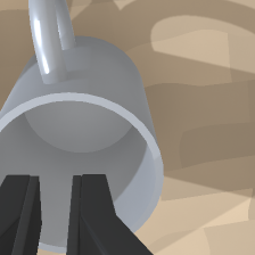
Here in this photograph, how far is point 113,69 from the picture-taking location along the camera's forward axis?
192 millimetres

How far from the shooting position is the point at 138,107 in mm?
173

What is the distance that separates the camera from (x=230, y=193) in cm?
27.6

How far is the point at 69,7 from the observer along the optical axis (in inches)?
8.82
